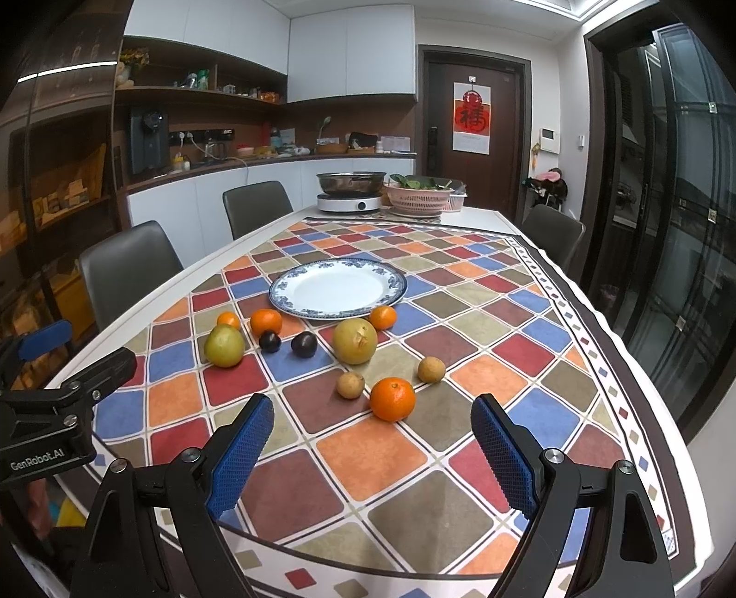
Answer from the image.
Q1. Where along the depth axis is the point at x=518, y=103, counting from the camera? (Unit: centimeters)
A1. 184.5 centimeters

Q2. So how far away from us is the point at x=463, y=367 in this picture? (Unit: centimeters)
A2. 29.9 centimeters

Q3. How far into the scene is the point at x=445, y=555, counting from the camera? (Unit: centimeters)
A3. 12.5 centimeters

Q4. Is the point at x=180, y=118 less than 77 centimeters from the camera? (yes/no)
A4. no

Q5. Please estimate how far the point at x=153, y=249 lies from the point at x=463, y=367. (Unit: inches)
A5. 40.5 inches

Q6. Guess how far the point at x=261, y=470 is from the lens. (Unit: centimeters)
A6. 18.7 centimeters

